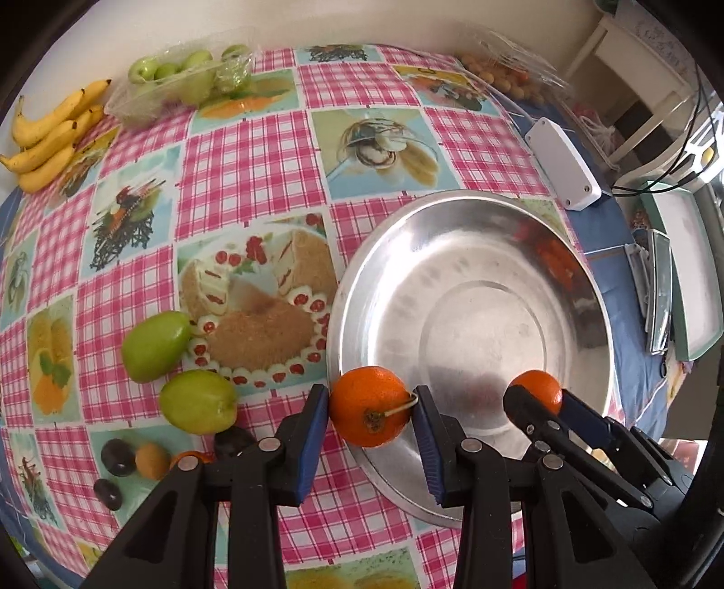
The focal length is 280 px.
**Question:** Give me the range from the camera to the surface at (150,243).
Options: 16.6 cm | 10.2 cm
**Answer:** 16.6 cm

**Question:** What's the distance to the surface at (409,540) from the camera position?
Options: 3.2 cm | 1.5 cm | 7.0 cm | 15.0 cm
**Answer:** 15.0 cm

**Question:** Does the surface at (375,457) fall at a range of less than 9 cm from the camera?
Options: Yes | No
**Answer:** No

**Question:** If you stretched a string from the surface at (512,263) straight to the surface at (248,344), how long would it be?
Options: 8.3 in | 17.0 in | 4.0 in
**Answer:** 8.3 in

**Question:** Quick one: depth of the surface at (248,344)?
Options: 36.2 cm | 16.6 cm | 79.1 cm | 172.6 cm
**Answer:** 16.6 cm

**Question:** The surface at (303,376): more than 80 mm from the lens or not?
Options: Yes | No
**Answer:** Yes

